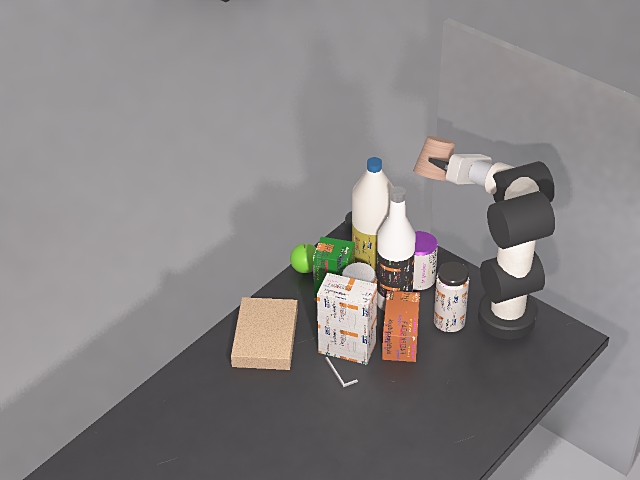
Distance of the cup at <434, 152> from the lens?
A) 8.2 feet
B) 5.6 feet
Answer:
A
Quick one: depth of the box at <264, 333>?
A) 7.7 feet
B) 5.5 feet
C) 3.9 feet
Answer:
A
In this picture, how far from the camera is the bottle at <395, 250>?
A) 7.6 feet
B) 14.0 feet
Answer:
A
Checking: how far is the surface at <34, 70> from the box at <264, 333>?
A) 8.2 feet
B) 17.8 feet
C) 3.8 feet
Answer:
A
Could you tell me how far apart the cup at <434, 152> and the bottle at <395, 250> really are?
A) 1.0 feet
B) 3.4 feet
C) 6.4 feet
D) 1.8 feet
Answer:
A
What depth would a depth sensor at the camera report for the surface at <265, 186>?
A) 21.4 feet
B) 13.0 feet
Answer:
B
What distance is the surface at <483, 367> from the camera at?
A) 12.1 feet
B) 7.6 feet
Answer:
B
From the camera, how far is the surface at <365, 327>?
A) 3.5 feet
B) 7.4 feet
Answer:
B
